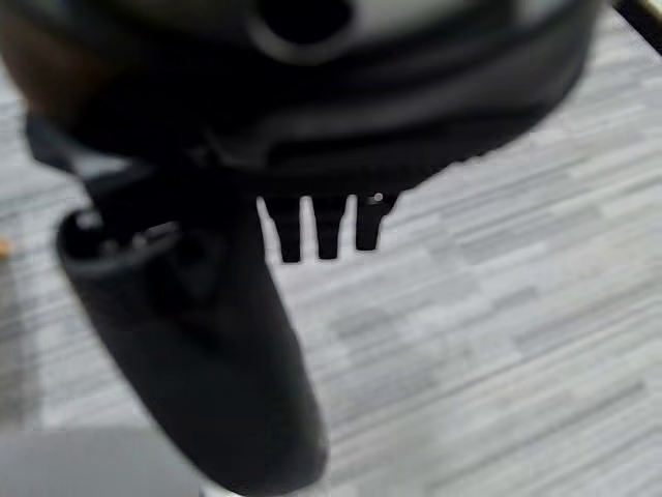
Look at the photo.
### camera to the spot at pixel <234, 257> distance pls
about 6.0 cm

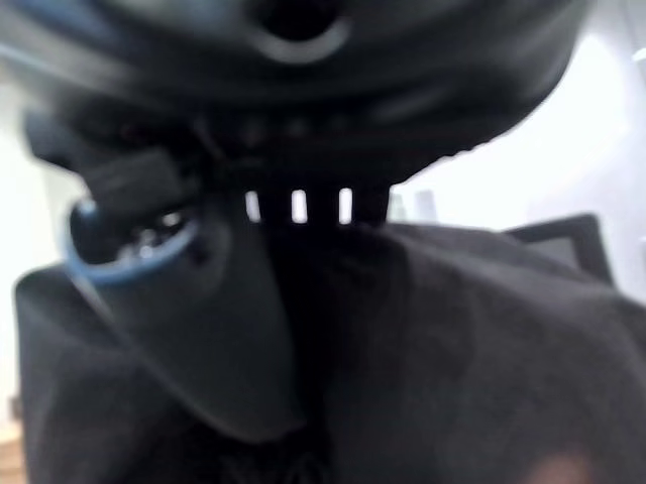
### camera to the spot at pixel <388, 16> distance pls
about 4.0 cm

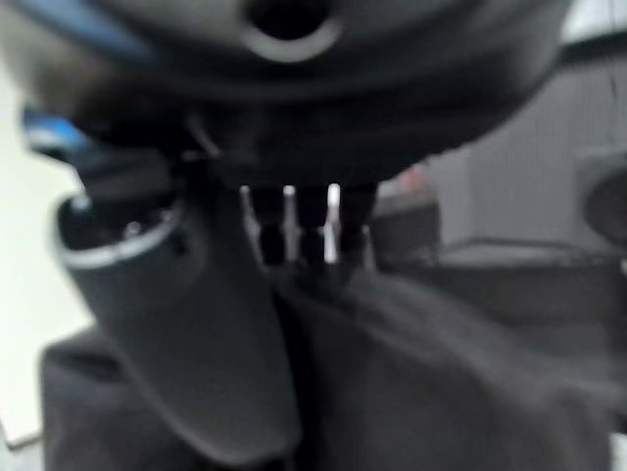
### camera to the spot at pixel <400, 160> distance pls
about 6.9 cm

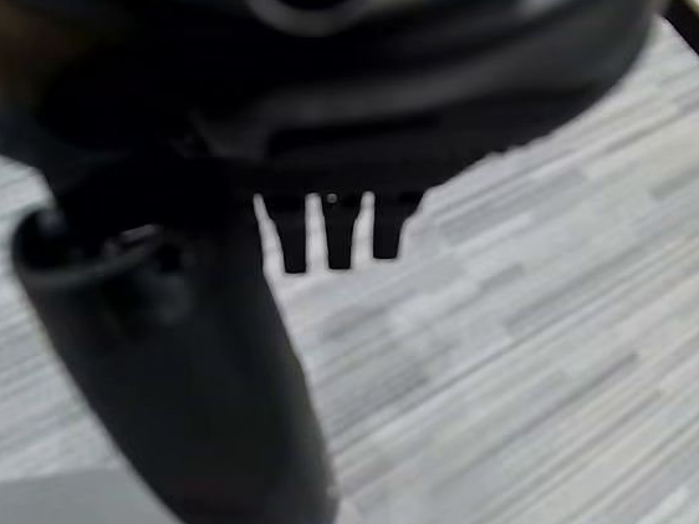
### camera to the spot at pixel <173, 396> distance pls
about 5.9 cm

